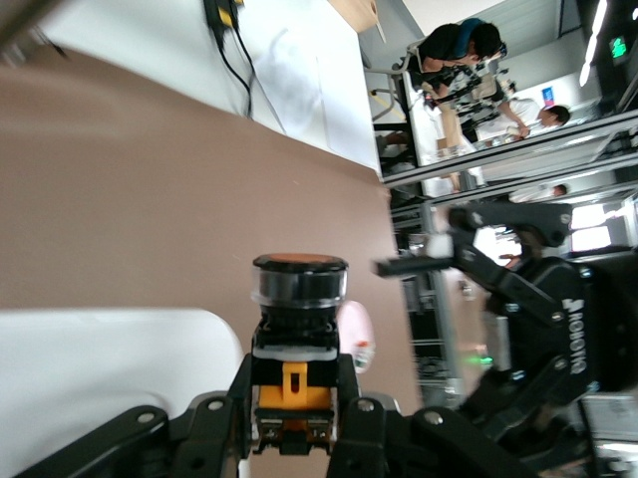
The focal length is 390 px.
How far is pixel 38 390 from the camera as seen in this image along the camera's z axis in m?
0.28

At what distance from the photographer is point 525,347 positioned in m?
0.24

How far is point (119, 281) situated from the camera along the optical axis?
50.1 cm

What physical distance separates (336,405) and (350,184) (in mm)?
1070

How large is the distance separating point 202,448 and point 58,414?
0.903 feet

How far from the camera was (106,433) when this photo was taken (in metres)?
0.10

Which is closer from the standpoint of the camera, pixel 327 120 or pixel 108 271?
pixel 108 271

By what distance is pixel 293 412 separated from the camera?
127 mm

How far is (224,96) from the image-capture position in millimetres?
744

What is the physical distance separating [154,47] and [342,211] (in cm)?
62.3

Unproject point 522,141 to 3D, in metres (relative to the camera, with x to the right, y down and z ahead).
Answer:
(0.632, -0.319, 1.208)

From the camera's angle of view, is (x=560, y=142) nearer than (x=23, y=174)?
No

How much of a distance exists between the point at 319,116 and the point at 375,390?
788 millimetres

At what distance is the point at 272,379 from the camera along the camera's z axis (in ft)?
0.44

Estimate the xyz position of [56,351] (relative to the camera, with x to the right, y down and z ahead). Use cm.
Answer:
(-20.5, 8.3, 29.5)

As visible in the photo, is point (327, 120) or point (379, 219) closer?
point (327, 120)

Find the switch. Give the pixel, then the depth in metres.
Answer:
(298, 298), 0.130 metres

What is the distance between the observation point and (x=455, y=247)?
9.26 inches
